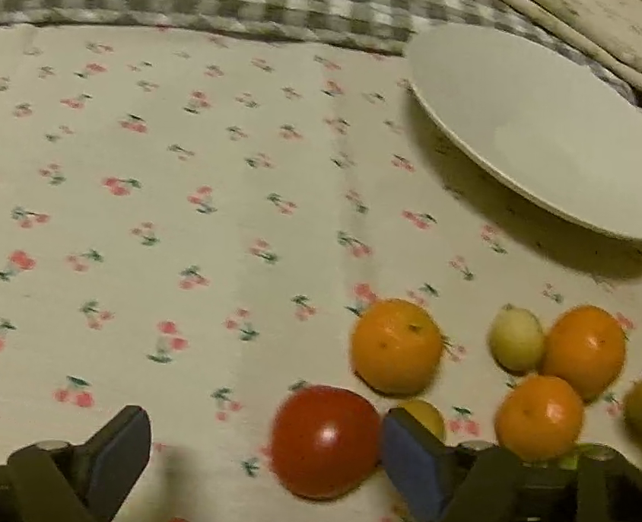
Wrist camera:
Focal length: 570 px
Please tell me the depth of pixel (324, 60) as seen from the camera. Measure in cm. It's roughly 35.8 cm from the lens.
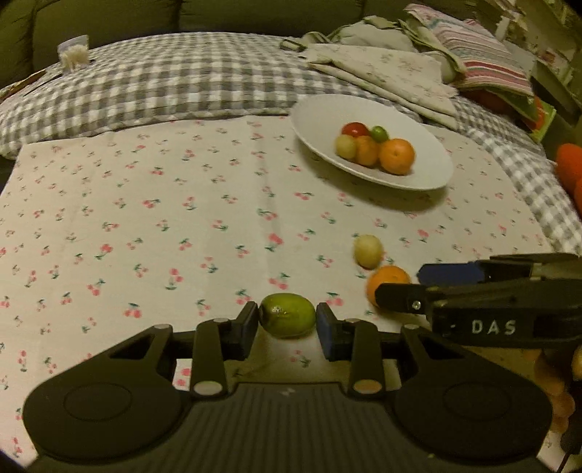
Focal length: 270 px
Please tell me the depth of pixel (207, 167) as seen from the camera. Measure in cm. It's roughly 26.9 cm from the lens.
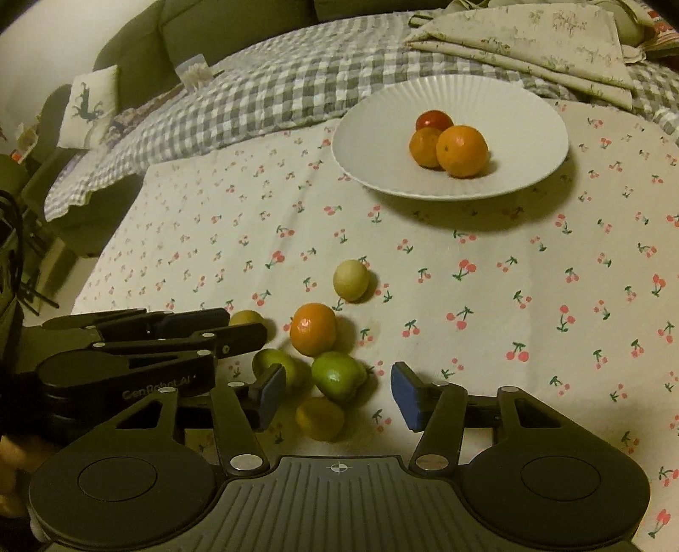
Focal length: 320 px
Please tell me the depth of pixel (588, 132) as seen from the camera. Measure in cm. It's roughly 20.9 cm from the lens.
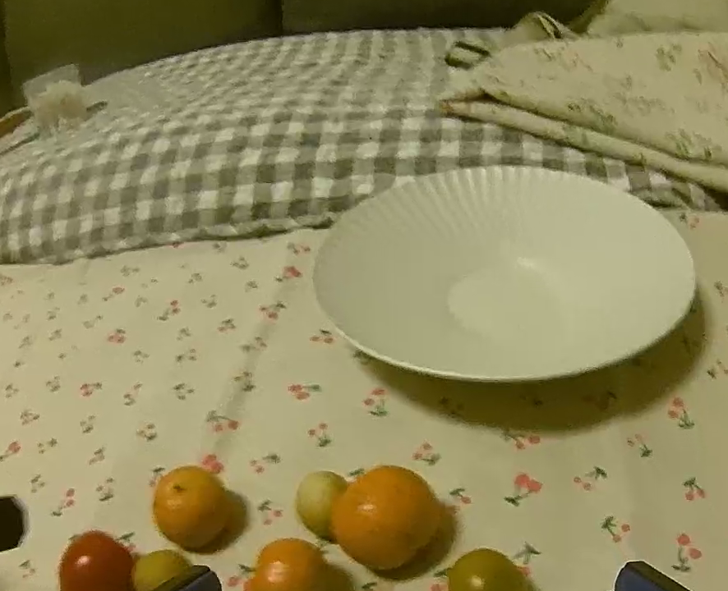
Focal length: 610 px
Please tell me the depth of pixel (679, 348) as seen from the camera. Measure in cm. It's roughly 29.8 cm from the lens.
